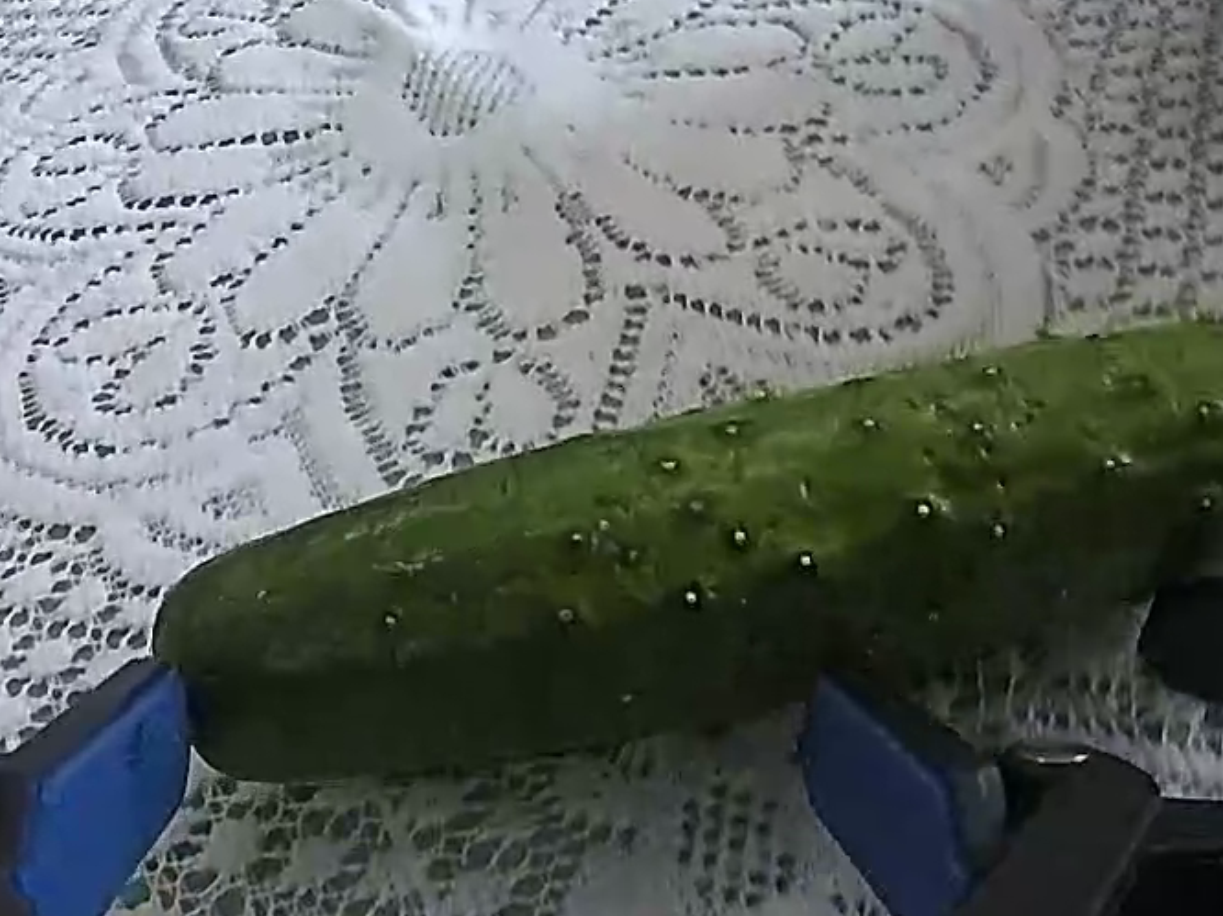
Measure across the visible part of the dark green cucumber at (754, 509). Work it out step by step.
Actual size ≈ 3.5 cm
Opposite edges: (733, 405), (795, 700)
Apparent size = √((795 - 733)² + (700 - 405)²) = 301 px
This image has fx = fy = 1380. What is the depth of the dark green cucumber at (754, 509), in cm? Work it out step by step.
Depth = focal length · actual size / apparent size = 1380 · 3.5 / 301 = 16.0 cm
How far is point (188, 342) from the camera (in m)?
0.252
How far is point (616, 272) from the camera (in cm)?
24.6
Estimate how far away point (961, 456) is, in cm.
14.9
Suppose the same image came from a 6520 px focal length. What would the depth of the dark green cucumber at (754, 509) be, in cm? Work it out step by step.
Depth = focal length · actual size / apparent size = 6520 · 3.5 / 301 = 75.8 cm
